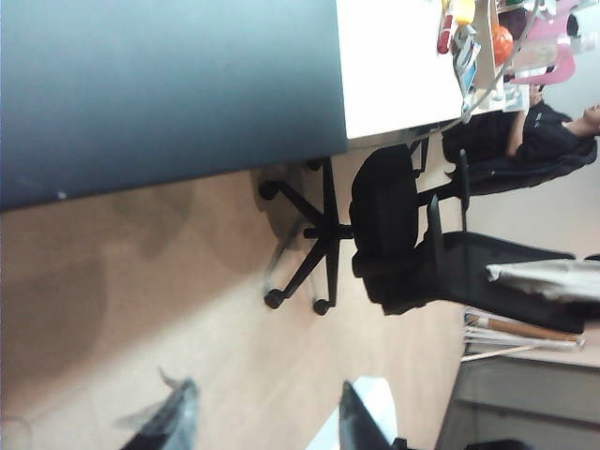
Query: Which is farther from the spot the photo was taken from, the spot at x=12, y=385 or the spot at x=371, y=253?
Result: The spot at x=371, y=253
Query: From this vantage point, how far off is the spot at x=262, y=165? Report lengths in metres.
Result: Approx. 0.18 meters
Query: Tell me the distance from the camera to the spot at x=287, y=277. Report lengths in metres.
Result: Approx. 1.67 meters
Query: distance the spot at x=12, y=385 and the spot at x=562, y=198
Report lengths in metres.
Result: Approx. 3.66 meters
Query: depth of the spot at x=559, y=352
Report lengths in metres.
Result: Approx. 4.86 meters
